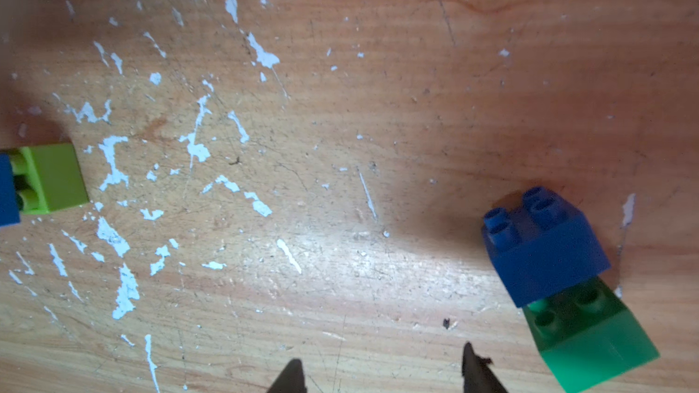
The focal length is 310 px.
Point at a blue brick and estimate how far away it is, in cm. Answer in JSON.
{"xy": [544, 249], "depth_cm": 10.1}
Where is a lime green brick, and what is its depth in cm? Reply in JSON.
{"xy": [591, 338], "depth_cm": 10.5}
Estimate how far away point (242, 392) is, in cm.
18.5
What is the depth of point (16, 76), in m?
0.165
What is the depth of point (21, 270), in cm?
19.8
